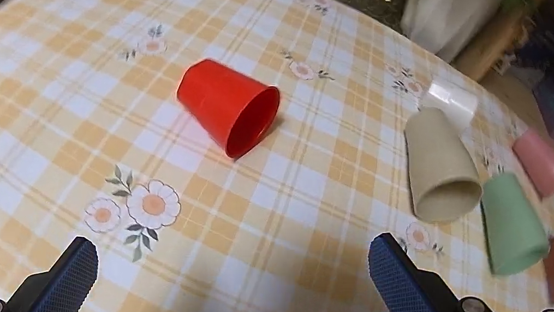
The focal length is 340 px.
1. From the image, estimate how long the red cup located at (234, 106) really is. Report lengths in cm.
Roughly 8.4cm
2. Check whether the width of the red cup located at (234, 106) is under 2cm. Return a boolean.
False
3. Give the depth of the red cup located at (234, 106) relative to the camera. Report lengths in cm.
Roughly 23.7cm
